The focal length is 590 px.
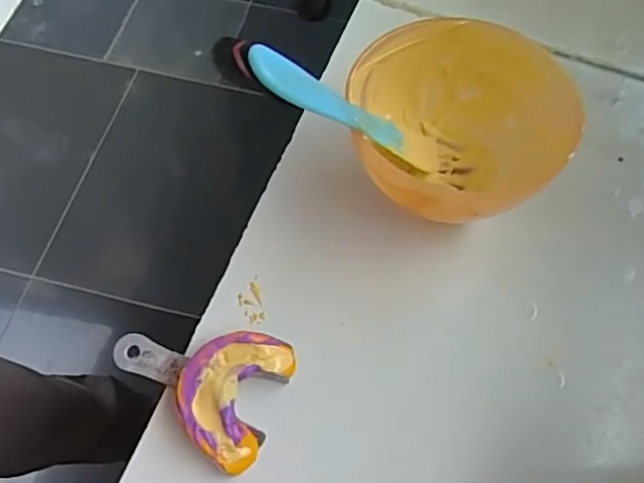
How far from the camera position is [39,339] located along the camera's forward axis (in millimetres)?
1217

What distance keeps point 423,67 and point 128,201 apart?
125.1 centimetres

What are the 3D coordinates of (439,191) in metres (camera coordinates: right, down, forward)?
(0.059, -0.025, 0.295)

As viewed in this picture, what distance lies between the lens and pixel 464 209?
307 mm

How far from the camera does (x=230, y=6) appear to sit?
1.577 meters

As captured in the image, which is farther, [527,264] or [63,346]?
[63,346]

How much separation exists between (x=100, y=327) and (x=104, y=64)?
0.680 metres

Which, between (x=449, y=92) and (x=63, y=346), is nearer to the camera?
(x=449, y=92)

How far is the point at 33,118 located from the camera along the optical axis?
1436 mm

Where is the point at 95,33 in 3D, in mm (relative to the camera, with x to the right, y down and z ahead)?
(-584, -535, 1520)

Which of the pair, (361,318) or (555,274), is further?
(361,318)

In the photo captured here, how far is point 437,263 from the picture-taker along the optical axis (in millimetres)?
380

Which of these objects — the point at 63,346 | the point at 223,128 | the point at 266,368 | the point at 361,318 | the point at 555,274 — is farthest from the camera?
the point at 223,128

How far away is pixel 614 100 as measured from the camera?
1.394 ft

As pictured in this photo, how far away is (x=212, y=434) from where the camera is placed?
298mm

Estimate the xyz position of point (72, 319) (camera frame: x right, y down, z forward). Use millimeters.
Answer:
(-519, 162, 1230)

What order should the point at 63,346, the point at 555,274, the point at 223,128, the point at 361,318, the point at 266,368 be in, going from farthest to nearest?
the point at 223,128
the point at 63,346
the point at 361,318
the point at 555,274
the point at 266,368

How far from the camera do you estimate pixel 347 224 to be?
409mm

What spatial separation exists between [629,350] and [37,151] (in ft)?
4.540

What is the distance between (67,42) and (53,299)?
2.283 ft

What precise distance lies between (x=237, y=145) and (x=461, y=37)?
1129 millimetres

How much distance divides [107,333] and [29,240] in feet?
0.895

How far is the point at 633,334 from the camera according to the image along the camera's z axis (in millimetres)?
338
